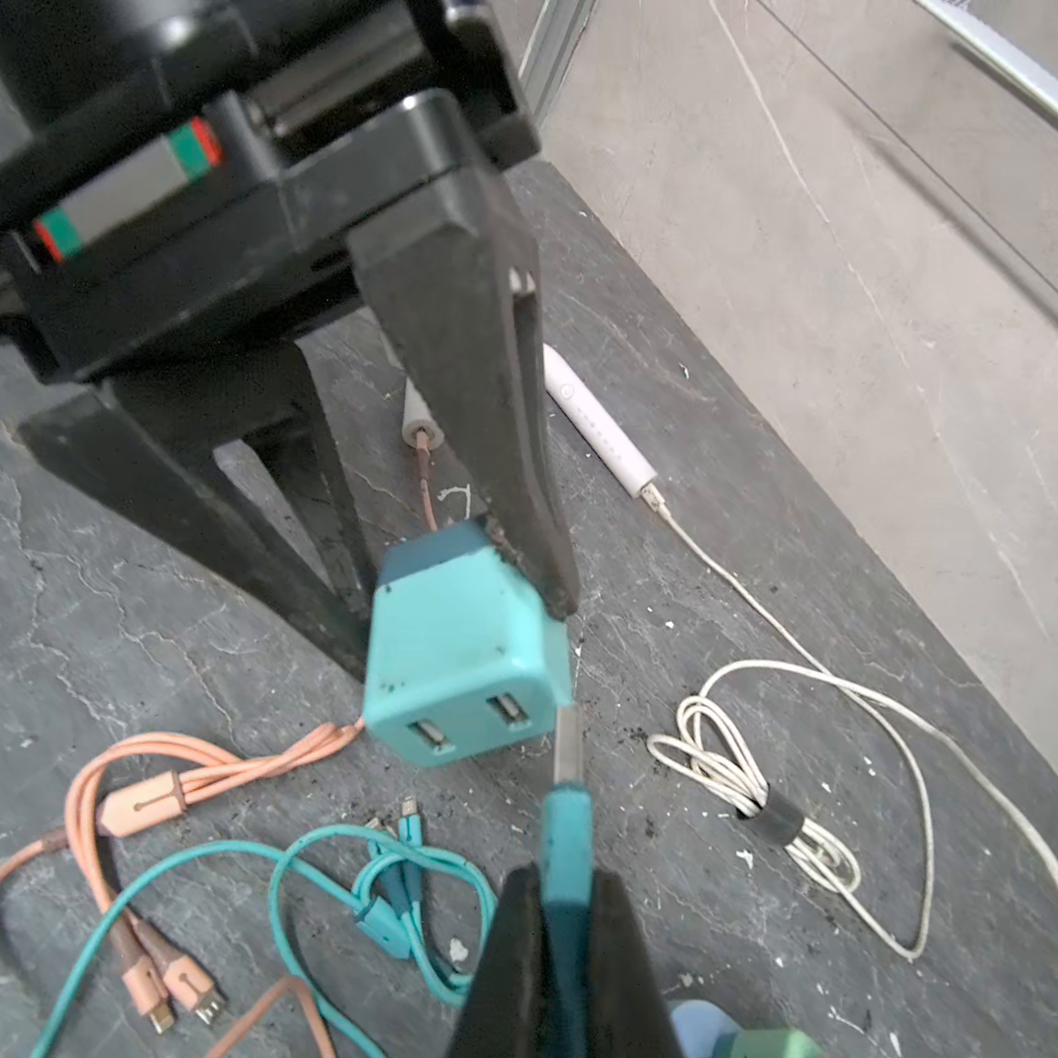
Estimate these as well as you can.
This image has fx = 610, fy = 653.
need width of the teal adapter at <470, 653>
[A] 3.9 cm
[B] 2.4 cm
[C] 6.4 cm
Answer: A
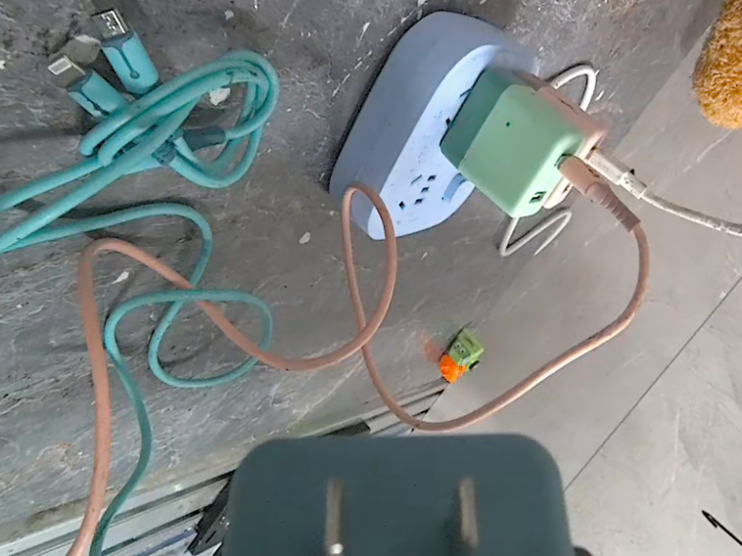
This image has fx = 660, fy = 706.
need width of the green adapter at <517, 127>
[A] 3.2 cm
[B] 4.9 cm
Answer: B
